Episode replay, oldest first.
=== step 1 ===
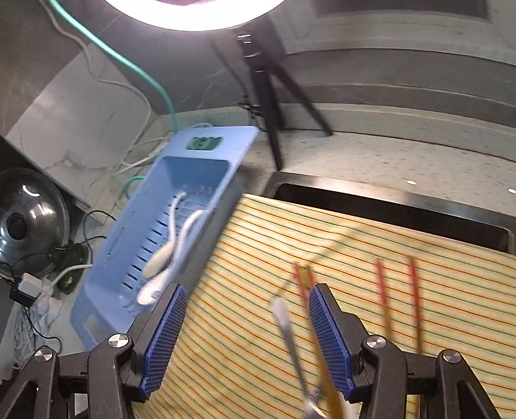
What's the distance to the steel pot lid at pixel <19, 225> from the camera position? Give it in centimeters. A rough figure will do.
Roughly 48 cm.
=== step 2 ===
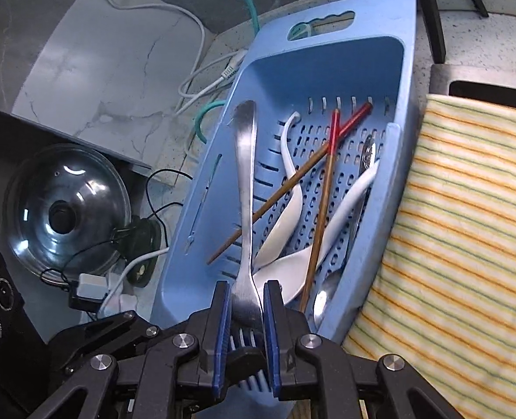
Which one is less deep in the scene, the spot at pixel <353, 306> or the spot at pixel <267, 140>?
The spot at pixel <353, 306>.
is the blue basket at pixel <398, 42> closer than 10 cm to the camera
No.
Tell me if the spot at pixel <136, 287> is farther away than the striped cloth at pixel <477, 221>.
Yes.
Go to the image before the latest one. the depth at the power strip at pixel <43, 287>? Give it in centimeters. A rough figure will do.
Roughly 48 cm.
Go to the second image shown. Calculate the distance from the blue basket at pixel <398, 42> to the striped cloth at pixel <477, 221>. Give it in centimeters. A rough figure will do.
Roughly 13 cm.
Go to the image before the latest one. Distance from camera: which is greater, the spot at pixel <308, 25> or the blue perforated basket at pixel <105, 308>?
The spot at pixel <308, 25>.
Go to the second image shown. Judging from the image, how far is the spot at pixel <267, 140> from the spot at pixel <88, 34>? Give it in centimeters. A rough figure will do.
Roughly 36 cm.
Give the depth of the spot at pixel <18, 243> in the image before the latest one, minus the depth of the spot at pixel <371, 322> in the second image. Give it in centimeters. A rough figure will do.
33 cm.
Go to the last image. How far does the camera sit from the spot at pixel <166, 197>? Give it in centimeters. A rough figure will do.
Roughly 48 cm.
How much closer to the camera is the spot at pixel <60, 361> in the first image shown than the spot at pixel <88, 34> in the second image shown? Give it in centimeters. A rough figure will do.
25 cm.
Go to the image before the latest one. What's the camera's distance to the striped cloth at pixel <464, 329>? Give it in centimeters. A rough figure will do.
Roughly 17 cm.
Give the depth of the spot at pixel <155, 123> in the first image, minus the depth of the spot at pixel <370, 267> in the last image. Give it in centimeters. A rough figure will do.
50 cm.
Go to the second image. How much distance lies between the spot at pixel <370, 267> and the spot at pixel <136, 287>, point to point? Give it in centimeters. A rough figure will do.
Roughly 46 cm.
